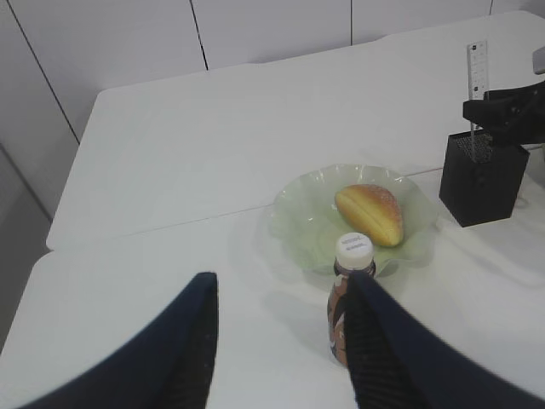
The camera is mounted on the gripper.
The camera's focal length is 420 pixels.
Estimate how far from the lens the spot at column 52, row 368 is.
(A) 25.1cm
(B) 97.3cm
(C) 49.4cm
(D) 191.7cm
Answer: C
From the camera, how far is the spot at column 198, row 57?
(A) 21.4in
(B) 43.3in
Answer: B
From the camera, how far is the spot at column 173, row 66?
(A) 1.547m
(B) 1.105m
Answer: B
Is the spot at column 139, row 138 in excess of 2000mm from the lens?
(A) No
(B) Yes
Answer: A
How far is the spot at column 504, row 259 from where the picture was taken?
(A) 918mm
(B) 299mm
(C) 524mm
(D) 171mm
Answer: C
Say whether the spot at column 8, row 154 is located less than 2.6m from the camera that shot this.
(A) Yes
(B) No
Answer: A
